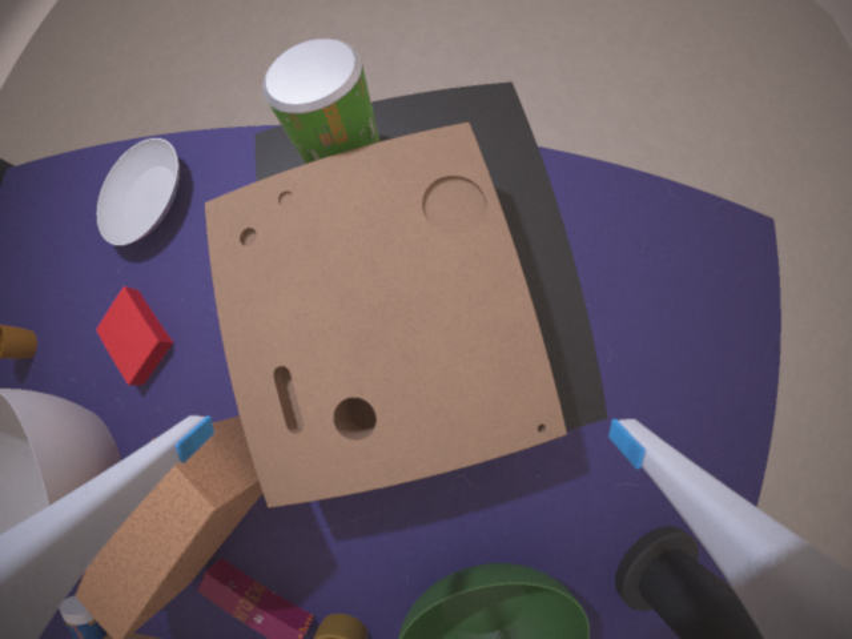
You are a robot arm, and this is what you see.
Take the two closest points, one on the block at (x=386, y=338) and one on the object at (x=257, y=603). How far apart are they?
134 mm.

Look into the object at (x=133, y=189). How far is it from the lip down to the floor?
25 mm.

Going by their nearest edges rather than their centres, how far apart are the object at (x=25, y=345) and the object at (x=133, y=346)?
165 mm.

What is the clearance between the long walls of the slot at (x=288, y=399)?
12 mm.

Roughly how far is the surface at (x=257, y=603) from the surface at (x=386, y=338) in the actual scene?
273 mm.

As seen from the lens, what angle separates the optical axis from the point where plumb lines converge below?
6°.

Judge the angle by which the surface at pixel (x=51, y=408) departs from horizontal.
82°.

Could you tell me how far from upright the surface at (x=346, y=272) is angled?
90°.

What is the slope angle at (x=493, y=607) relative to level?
0°.

